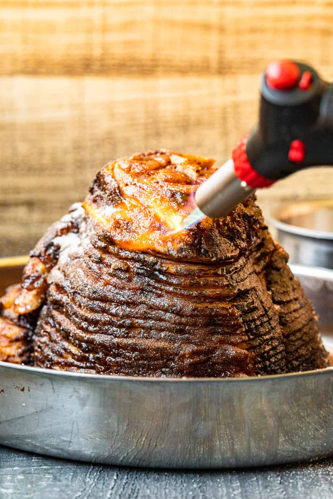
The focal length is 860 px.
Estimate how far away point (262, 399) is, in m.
0.668
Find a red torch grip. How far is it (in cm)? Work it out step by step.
Location: (247, 167)
Edge pixels: (236, 144), (259, 187)
Size in the image = √((259 − 236)² + (187 − 144)²) = 49 px
Physical size ≈ 3.2 cm
Depth = focal length × physical size ÷ size in the image = 860 × 3.2 ÷ 49 = 56.2 cm
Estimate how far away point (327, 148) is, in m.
0.543
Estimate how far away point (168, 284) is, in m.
0.766
